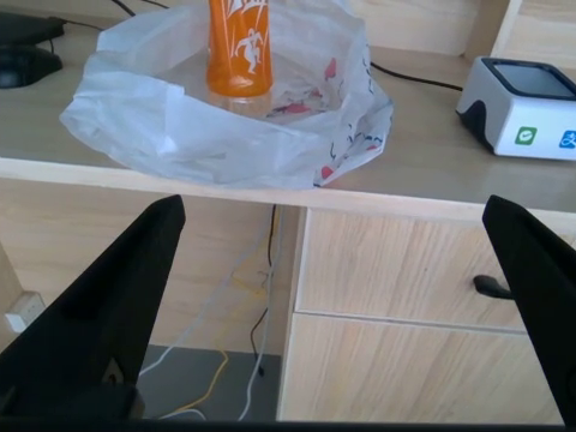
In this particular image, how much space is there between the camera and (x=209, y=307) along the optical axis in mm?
1059

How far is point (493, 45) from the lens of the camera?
0.59m

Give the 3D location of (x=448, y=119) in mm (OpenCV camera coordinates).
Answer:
(174, -105, 417)

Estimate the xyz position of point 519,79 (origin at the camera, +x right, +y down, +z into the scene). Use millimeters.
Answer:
(235, -138, 385)

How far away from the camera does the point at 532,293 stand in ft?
0.32

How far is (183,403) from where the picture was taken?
1055mm

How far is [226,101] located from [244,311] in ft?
2.49

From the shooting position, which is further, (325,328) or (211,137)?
(325,328)

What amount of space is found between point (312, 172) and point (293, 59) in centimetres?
26.7

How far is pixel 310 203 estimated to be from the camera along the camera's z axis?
0.31 m

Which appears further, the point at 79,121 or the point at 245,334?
the point at 245,334

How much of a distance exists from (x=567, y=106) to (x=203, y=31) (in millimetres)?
359

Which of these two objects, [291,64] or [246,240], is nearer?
[291,64]

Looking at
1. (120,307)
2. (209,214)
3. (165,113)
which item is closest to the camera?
(120,307)

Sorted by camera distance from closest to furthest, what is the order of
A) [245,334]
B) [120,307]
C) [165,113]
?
[120,307]
[165,113]
[245,334]

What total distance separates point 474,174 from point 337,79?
0.604ft

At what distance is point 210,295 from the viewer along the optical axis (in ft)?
3.38

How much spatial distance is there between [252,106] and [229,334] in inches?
34.21

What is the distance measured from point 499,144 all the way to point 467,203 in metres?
0.09

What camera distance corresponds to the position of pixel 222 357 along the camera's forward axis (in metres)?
1.13

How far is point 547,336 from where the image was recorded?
0.09 meters

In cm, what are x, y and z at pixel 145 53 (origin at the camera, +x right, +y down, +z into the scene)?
(-11.8, -13.5, 33.1)

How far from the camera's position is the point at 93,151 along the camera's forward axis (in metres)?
0.33
